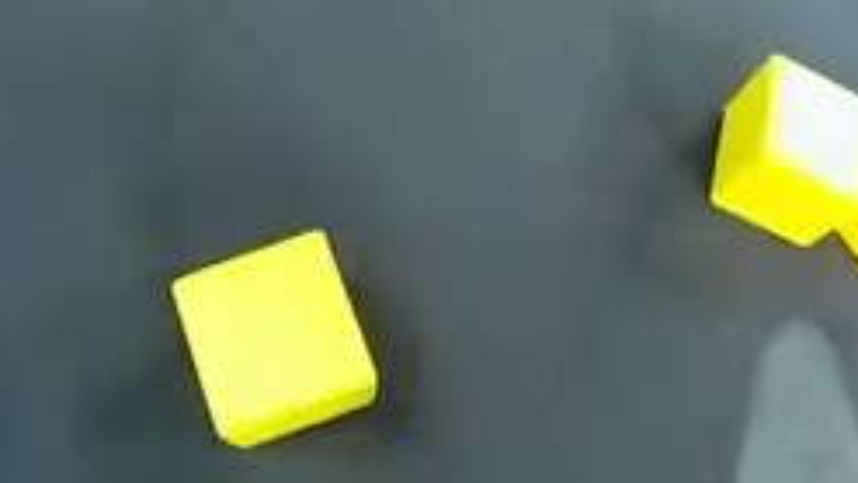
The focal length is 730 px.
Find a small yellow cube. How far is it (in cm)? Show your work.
Pixel: (269, 335)
Edges: (195, 371), (355, 312)
Size in pixels = sqrt((355 - 195)^2 + (371 - 312)^2) = 171 px
Real size: about 3.0 cm
Distance = focal length * real size / size in pixels = 730 * 3.0 / 171 = 12.8 cm
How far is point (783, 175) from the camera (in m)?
0.139
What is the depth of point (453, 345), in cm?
15.9
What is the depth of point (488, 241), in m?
0.163
